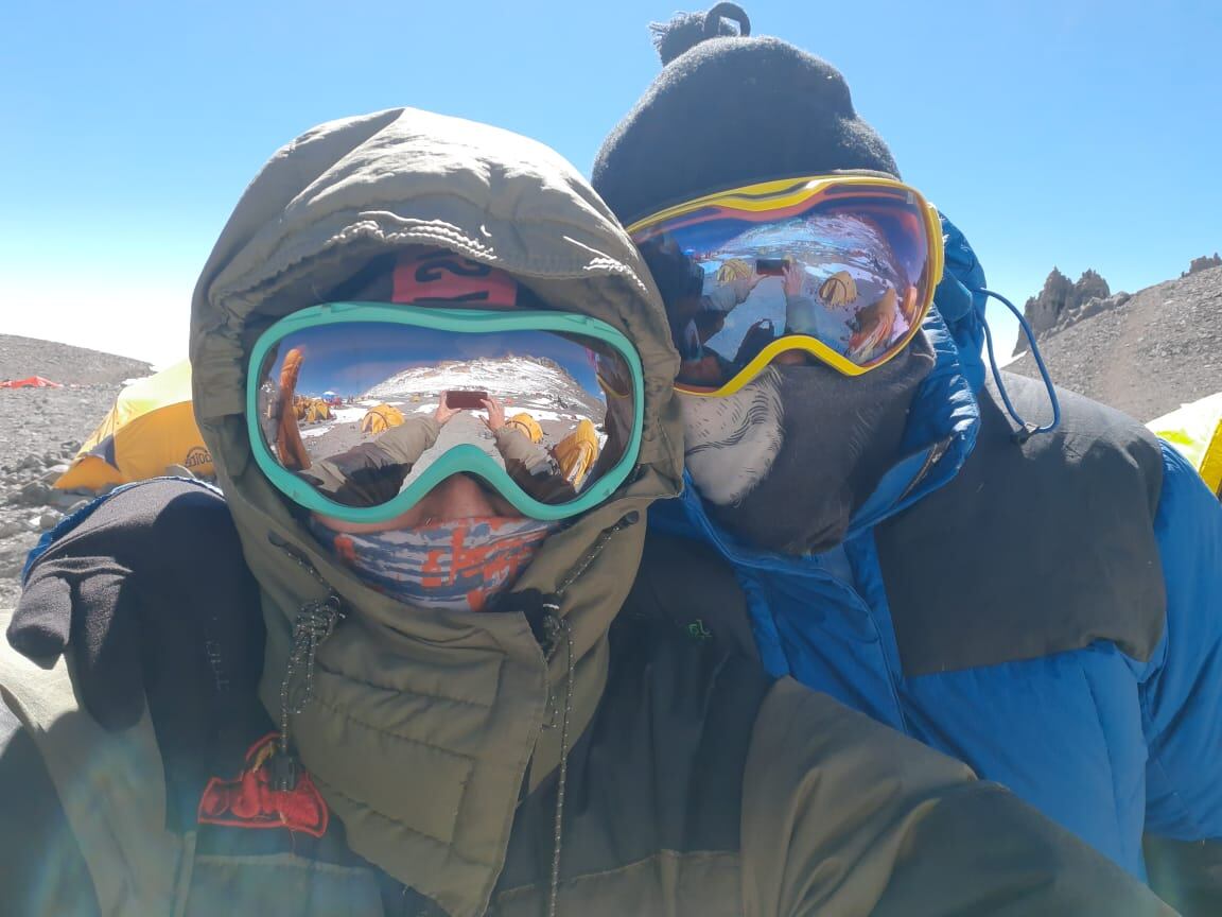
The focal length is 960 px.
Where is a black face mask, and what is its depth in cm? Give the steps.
Pixel: (817, 451)
Edge pixels: (729, 530), (929, 346)
Span in pixels = sqrt((929 - 729)^2 + (530 - 346)^2) = 272 px
True span: about 15.2 cm
Depth = focal length * true span / span in pixels = 960 * 15.2 / 272 = 53.6 cm
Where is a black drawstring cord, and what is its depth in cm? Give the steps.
Pixel: (299, 659)
Edge pixels: (282, 791), (312, 564)
Span in pixels = sqrt((312 - 282)^2 + (791 - 564)^2) = 229 px
True span: about 10.1 cm
Depth = focal length * true span / span in pixels = 960 * 10.1 / 229 = 42.3 cm
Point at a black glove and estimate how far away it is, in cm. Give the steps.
Pixel: (147, 610)
Edge pixels: (106, 500), (199, 742)
Span in pixels = sqrt((199 - 106)^2 + (742 - 500)^2) = 259 px
True span: about 11.1 cm
Depth = focal length * true span / span in pixels = 960 * 11.1 / 259 = 41.1 cm
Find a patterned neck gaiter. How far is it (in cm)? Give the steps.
Pixel: (440, 557)
Edge pixels: (335, 555), (533, 555)
Span in pixels = 533 - 335 = 198 px
True span: about 9.2 cm
Depth = focal length * true span / span in pixels = 960 * 9.2 / 198 = 44.6 cm
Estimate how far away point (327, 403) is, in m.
0.445
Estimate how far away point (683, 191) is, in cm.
52.9
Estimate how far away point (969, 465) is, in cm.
53.3
